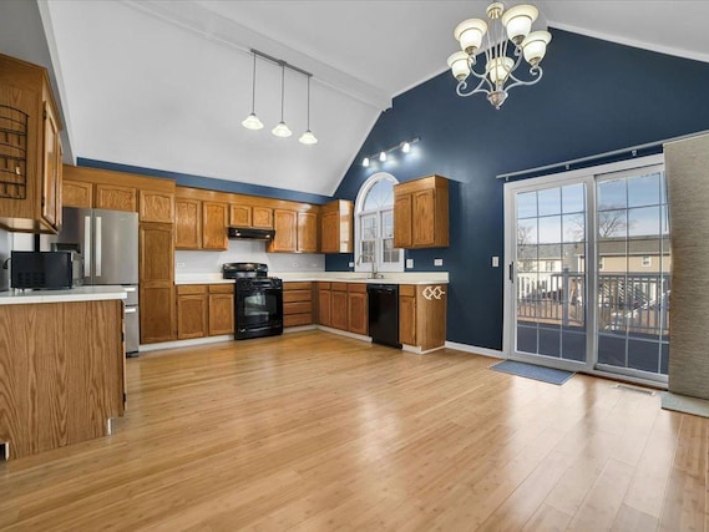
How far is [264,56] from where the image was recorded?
425 centimetres

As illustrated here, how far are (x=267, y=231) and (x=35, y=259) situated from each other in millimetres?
3537

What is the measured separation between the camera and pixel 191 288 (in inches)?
198

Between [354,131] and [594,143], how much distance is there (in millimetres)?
3815

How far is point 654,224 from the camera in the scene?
3.19 m

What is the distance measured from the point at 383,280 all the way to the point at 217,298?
2.57 meters

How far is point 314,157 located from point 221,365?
3930 millimetres

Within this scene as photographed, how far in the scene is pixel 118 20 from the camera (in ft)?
11.9

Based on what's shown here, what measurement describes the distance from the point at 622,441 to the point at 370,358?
262 cm

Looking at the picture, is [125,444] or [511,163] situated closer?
[125,444]

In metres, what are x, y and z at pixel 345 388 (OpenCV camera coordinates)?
(-0.08, 1.16, 3.16)

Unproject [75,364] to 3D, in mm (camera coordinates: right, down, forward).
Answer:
(-1814, 641, 2239)

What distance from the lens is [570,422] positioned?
239 centimetres

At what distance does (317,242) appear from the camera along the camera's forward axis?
6731 mm

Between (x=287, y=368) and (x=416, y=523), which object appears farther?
(x=287, y=368)

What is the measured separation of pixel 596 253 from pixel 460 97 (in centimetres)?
272

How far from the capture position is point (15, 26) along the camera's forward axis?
7.23 feet

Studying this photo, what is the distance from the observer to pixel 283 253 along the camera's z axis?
259 inches

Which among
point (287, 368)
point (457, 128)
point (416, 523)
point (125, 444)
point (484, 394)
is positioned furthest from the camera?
point (457, 128)

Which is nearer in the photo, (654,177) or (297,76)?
(654,177)

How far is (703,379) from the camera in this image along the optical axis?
272 centimetres

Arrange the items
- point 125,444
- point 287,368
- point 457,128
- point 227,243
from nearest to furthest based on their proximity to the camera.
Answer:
1. point 125,444
2. point 287,368
3. point 457,128
4. point 227,243

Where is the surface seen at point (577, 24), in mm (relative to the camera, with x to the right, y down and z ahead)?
(2328, -2521, 3396)
